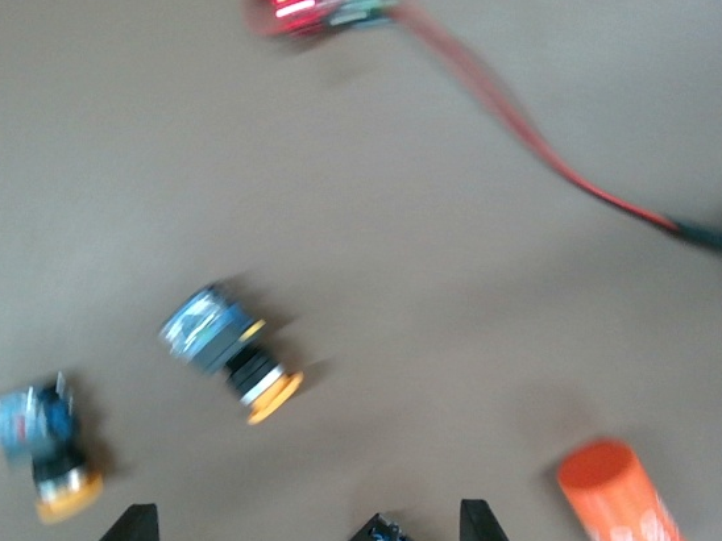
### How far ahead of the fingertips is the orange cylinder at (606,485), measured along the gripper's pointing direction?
116 mm

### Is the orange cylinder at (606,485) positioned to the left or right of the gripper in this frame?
Right

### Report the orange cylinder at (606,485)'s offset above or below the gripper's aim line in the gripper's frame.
Down: 40 mm

